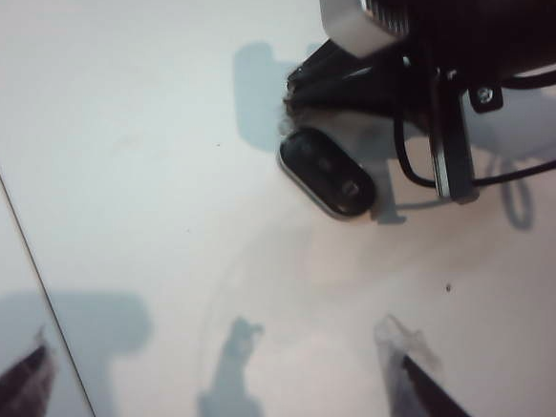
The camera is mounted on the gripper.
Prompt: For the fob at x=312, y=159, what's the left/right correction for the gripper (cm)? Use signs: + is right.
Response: +4.1

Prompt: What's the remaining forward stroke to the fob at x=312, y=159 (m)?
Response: 0.177

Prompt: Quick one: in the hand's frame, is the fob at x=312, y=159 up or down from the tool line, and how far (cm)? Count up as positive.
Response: -3.4

